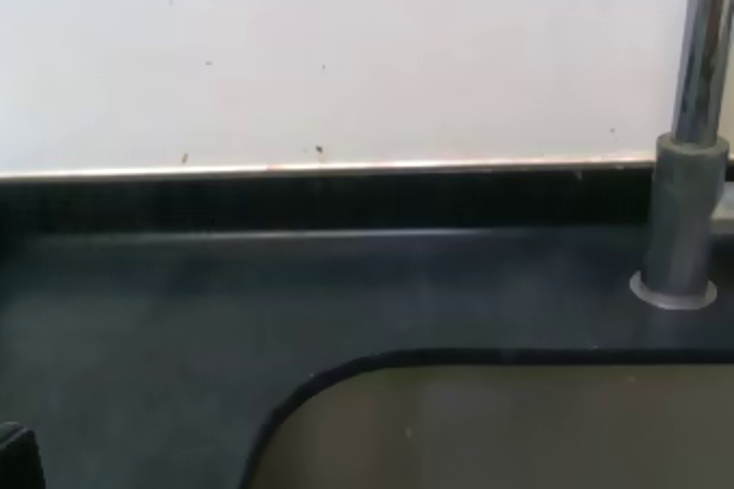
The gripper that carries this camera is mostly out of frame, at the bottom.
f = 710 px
To bring the tool in line with the faucet near (702, 206), nudge it right.
The forward offset of the faucet near (702, 206) from the gripper's fingertips along the approach axis is 11 inches.
